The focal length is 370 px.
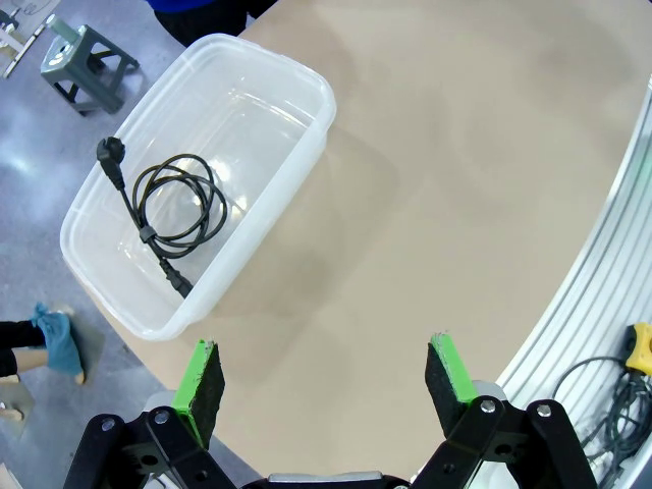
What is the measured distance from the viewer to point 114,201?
421mm

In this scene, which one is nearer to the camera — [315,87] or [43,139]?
[315,87]

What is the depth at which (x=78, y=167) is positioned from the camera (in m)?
1.562

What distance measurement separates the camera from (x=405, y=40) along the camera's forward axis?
1.581 ft

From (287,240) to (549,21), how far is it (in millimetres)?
579

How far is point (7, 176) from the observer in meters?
1.653

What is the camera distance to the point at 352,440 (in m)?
0.408

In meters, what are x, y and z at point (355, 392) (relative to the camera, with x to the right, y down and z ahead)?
(0.037, 0.168, 0.418)

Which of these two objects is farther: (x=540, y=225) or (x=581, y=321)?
(x=581, y=321)

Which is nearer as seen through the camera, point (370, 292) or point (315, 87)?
point (315, 87)

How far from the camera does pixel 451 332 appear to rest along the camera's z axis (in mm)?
415

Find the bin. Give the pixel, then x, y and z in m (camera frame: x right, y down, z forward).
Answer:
(323, 107), at (0.000, -0.146, 0.355)

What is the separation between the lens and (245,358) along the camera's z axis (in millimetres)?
439

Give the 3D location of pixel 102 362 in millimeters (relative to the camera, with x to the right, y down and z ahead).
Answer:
(-988, 493, 1394)

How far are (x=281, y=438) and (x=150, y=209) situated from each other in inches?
13.65

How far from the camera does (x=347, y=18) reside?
49.9 centimetres

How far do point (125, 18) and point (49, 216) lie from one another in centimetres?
127.9

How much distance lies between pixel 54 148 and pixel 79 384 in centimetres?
127.1
